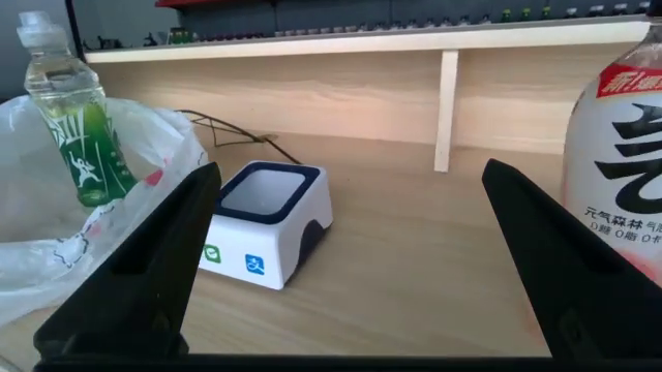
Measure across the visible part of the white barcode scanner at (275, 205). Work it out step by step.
True span ~ 12.8 cm
Opposite edges: (253, 284), (288, 163)
Span in the image = sqrt((288 - 253)**2 + (284 - 163)**2) = 126 px
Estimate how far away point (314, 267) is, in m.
0.314
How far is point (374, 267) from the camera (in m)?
0.308
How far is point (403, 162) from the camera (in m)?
0.504
